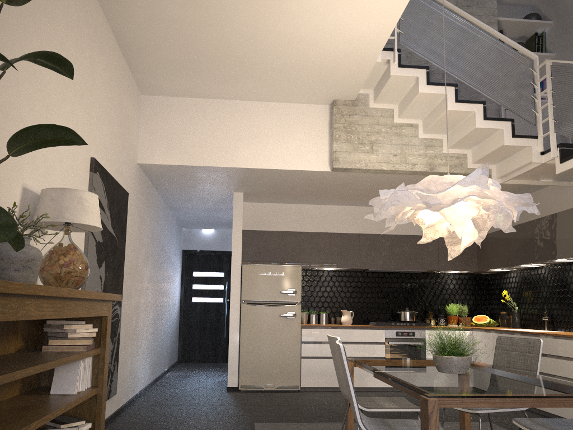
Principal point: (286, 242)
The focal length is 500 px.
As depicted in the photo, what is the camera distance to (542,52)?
20.8 ft

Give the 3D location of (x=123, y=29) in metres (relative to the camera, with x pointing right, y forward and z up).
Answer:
(-1.45, 4.42, 1.90)

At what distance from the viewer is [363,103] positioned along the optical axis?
583 centimetres

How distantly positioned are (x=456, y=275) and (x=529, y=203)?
501 centimetres

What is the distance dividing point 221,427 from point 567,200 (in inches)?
189

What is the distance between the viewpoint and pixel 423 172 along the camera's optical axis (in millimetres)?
5819

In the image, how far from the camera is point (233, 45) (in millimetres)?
4665

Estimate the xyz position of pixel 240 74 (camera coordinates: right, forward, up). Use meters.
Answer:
(-0.48, 5.23, 1.77)

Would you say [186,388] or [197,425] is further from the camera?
[186,388]

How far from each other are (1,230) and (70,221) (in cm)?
168

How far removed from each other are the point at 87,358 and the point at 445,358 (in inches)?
85.1

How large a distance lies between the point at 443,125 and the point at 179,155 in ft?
9.90

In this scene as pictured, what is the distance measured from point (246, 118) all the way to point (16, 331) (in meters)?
3.89

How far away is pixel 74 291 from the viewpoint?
7.40 ft

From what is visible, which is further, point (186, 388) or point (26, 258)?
point (186, 388)

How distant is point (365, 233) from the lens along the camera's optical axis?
739 cm

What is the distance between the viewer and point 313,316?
288 inches

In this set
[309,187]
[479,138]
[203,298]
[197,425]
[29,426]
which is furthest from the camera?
[203,298]

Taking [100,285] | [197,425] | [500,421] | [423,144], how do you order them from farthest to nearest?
1. [423,144]
2. [500,421]
3. [197,425]
4. [100,285]

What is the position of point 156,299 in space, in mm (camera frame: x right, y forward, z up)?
(-1902, 7275, -836)

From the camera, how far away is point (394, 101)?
576 centimetres

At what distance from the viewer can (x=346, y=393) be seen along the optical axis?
3350 millimetres

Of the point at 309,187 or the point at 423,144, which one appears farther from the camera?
the point at 309,187
